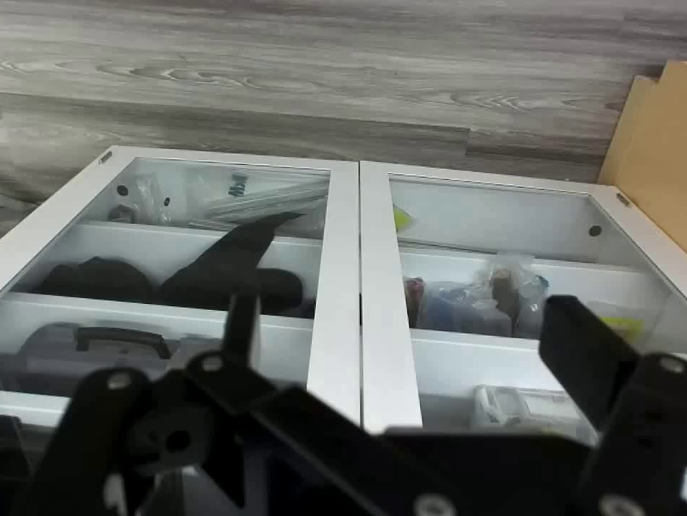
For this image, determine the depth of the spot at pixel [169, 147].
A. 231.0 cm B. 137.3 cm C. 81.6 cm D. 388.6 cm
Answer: B
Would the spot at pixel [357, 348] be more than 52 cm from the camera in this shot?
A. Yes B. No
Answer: A
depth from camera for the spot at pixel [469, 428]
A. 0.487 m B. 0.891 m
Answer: B
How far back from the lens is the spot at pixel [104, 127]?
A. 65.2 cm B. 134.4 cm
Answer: B
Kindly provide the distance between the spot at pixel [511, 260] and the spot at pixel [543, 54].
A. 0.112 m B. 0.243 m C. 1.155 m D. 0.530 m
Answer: D
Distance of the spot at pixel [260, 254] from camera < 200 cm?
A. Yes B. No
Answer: A
